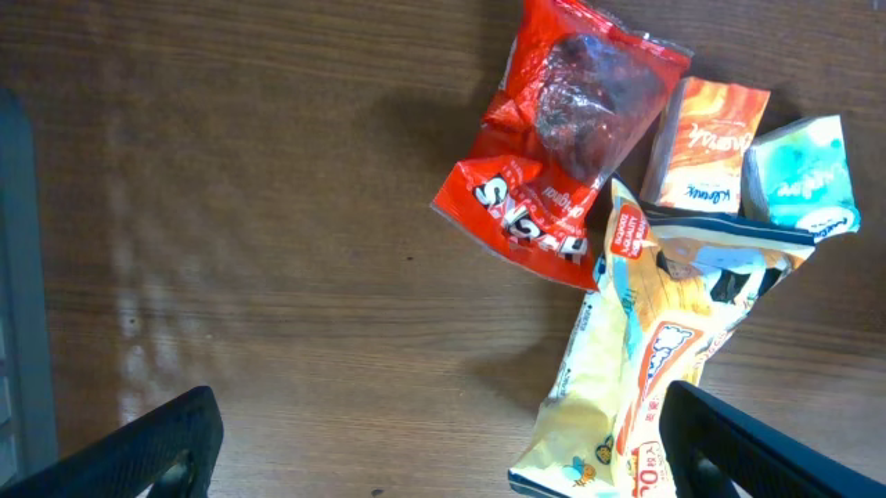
To move the orange packet at (712, 115) toward the frame edge it is already nearest, should the wrist yaw left or right? Format: JSON
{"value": "left"}
If this photo were rotated 180 degrees, would the yellow snack bag at (690, 264) end up left of centre? Format: JSON
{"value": "yes"}
If you slide a card upward over the picture from the bottom, which of the translucent teal packet at (795, 177) or the red snack packet at (591, 76) disappears later? Format: JSON
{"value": "the red snack packet"}
Using pixel coordinates with the origin at the top-left corner, does the translucent teal packet at (795, 177) have a larger x value than the red snack packet at (591, 76)? Format: JSON
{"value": "yes"}
